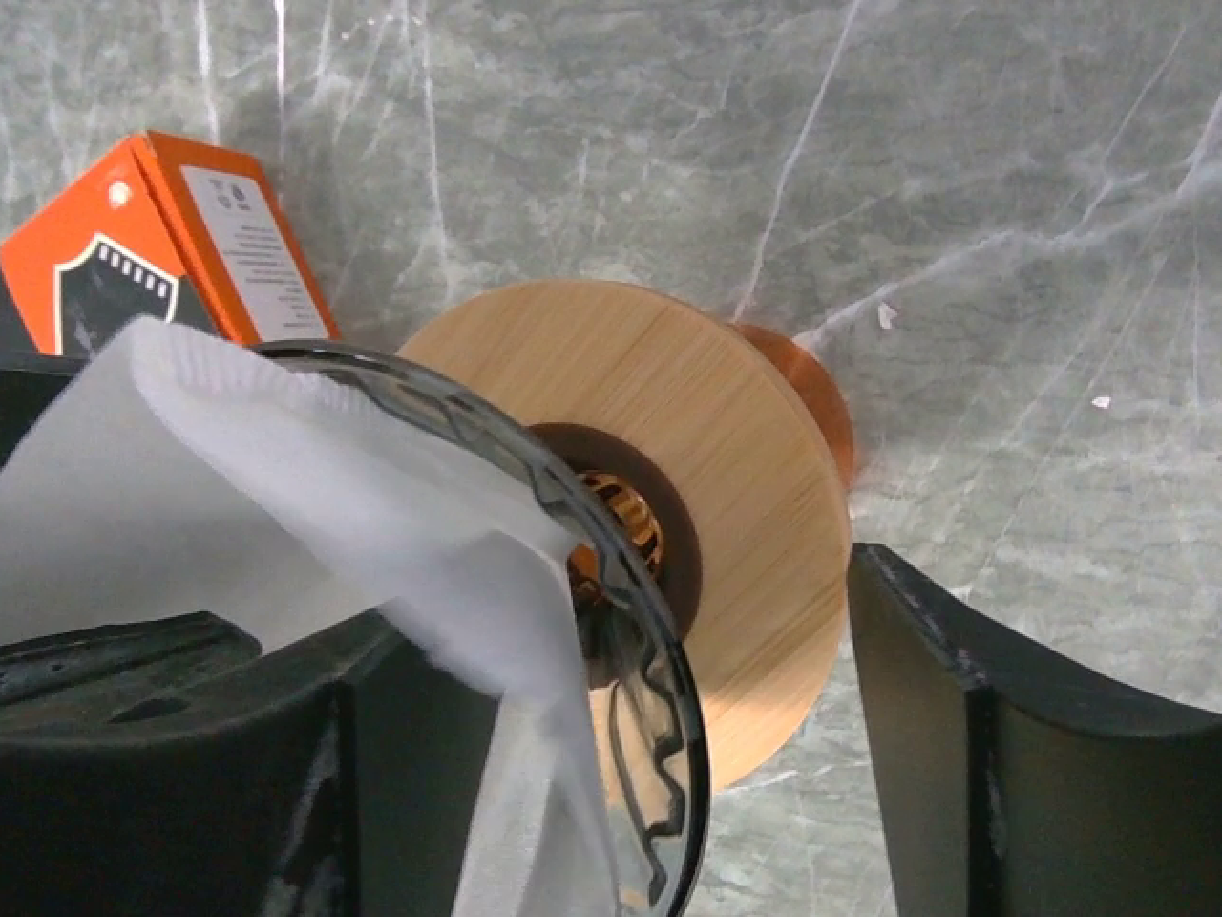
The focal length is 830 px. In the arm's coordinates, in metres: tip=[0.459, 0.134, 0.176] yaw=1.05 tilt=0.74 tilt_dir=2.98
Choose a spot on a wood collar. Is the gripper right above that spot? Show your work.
Wood collar: at (734, 440)
Going straight down, the gripper lands at: (683, 558)
Offset right in the image ≈ 0.003 m
Offset up in the image ≈ 0.018 m
Image right, in the arm's axes = (cos(yaw), sin(yaw)) = (cos(1.05), sin(1.05)) = (0.498, 0.867)
Image up, in the arm's axes = (-sin(yaw), cos(yaw)) = (-0.867, 0.498)
Move = offset right × image right + offset up × image up = 0.003 × (0.498, 0.867) + 0.018 × (-0.867, 0.498) = (-0.014, 0.012) m
Target = tip + move = (0.459, 0.134) + (-0.014, 0.012) = (0.445, 0.146) m
Length of the move = √((-0.014)² + 0.012²) = 0.018 m
Lined up (within 0.02 m)? 0.018 < 0.02, so yes
